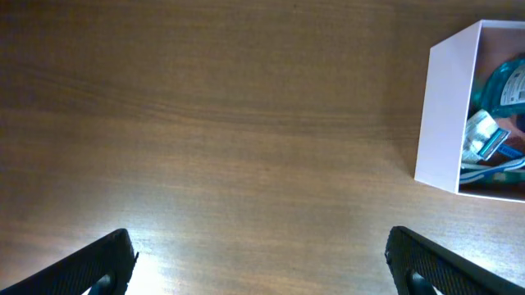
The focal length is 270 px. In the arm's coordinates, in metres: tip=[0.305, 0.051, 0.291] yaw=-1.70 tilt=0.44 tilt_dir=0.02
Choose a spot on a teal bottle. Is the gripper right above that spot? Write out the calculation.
Teal bottle: at (500, 98)
Spot straight below the gripper: (277, 166)
Gap right in the image ≈ 0.282 m
Gap up in the image ≈ 0.094 m
Image right, in the arm's axes = (cos(yaw), sin(yaw)) = (cos(-1.70), sin(-1.70)) = (-0.129, -0.992)
Image up, in the arm's axes = (-sin(yaw), cos(yaw)) = (0.992, -0.129)
Move = gap right × image right + gap up × image up = 0.282 × (-0.129, -0.992) + 0.094 × (0.992, -0.129) = (0.057, -0.292) m
New position = tip + move = (0.305, 0.051) + (0.057, -0.292) = (0.362, -0.241) m
Length of the move = √(0.057² + (-0.292)²) = 0.298 m
Lined up (within 0.02 m)? 0.298 ≥ 0.02, so no
